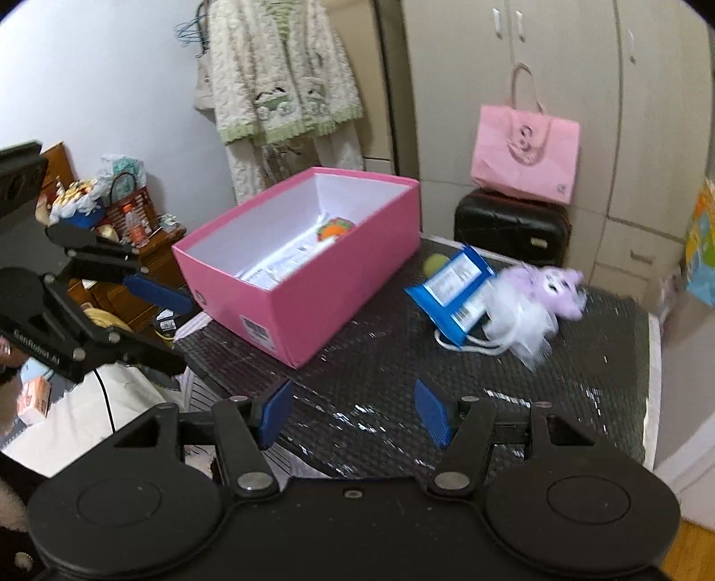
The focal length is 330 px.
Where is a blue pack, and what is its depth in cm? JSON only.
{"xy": [447, 297], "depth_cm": 34.6}
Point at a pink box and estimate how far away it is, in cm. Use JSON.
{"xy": [289, 319], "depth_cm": 30.3}
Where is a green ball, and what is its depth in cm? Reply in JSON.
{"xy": [435, 261], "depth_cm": 39.5}
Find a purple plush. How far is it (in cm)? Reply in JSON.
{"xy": [552, 287], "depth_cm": 32.9}
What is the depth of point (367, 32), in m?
0.916
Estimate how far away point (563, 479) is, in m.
0.051
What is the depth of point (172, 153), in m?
1.237
